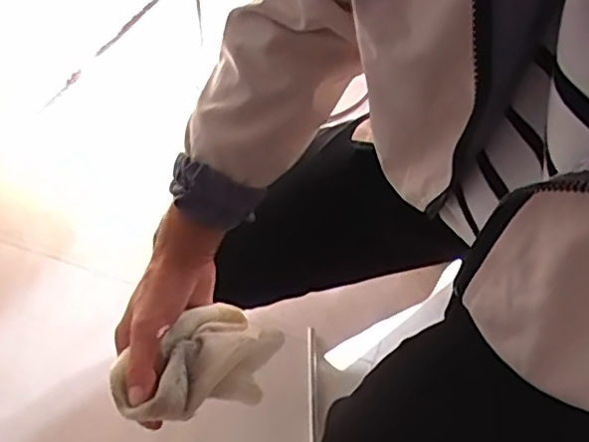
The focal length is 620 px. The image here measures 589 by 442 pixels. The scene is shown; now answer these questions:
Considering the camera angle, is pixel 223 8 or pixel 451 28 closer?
pixel 451 28

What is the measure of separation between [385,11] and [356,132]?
275 millimetres

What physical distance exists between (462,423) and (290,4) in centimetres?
31.4

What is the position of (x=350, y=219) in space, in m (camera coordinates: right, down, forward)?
(0.056, -0.001, 0.621)

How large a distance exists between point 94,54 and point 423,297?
94.9 cm

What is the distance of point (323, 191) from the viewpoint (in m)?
0.607

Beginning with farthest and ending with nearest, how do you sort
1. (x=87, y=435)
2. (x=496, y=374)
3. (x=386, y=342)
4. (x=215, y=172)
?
(x=386, y=342), (x=87, y=435), (x=215, y=172), (x=496, y=374)

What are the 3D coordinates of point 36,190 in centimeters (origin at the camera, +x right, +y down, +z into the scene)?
(-48.6, -5.7, 116.9)

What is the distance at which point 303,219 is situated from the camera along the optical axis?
61.4 centimetres

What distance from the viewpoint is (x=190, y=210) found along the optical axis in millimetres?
491

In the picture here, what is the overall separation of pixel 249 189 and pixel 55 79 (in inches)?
37.86

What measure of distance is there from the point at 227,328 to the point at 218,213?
0.333ft

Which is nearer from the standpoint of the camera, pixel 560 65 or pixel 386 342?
pixel 560 65

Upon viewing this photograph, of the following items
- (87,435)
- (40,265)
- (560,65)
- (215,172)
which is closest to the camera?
(560,65)

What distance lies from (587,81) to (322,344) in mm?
600

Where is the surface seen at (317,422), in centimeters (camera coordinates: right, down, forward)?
(2.7, 23.3, 72.0)

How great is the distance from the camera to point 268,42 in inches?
18.73

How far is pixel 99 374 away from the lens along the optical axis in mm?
769

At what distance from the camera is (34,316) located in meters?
0.852

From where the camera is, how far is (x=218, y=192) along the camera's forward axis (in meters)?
0.491

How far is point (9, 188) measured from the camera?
110.4cm

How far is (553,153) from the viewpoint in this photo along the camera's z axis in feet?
0.909

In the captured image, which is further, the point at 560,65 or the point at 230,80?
the point at 230,80
